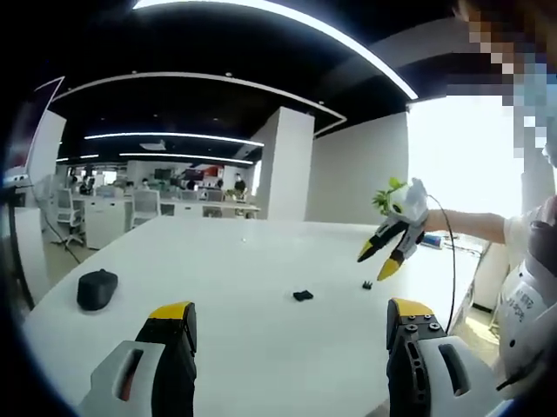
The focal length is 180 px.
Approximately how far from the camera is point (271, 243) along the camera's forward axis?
2.088 ft

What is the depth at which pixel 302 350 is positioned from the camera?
0.164 metres

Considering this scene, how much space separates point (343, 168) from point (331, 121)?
3.801ft

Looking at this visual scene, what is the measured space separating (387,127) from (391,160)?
0.625 meters

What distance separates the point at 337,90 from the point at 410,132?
1.369m

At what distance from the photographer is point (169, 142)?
4.663m

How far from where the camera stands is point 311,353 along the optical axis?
0.159 metres

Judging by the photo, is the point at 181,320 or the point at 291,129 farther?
the point at 291,129

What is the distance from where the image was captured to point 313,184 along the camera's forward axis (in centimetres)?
461.9

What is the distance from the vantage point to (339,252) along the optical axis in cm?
60.1

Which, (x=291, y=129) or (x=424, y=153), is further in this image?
(x=291, y=129)

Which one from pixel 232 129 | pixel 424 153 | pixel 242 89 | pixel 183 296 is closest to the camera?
pixel 183 296

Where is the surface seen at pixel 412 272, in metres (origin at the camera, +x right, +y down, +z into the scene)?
(0.356, 0.151, 0.417)

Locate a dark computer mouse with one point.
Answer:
(96, 289)

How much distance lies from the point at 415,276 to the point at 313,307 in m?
0.328

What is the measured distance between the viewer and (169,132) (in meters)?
4.026

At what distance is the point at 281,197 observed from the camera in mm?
3509

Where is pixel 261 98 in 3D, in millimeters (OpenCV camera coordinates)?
(-489, -2326, 2999)
